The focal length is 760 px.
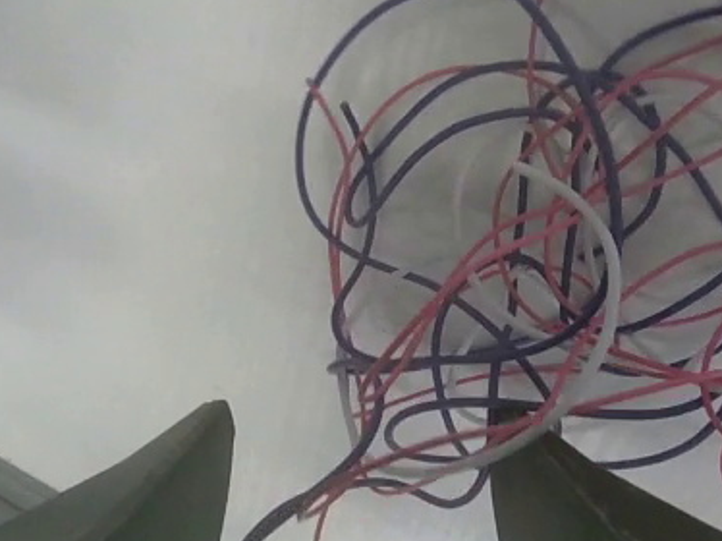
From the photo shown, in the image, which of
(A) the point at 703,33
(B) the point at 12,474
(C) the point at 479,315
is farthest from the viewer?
(B) the point at 12,474

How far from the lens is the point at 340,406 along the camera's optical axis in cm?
20.5

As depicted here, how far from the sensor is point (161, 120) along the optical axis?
0.689 ft

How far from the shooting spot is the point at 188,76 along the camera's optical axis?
0.204 meters

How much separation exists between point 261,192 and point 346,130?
0.029 metres

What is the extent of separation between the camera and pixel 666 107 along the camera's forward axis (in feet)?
0.533

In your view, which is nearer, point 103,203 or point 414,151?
point 414,151

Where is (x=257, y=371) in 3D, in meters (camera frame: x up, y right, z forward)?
(-0.028, -0.029, 0.213)

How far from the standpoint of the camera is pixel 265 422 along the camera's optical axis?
0.215m

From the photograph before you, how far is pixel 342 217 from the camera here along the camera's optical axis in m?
0.195

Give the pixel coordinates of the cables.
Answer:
(593, 284)

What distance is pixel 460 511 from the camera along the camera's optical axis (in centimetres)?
19.7

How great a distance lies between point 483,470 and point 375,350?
0.042m

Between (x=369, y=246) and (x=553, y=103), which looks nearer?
(x=553, y=103)

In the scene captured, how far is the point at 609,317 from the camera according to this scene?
164 millimetres

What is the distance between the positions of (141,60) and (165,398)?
97 mm

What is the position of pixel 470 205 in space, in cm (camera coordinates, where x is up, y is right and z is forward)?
(1.6, 2.6, 18.2)

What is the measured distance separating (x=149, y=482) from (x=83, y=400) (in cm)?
15.4
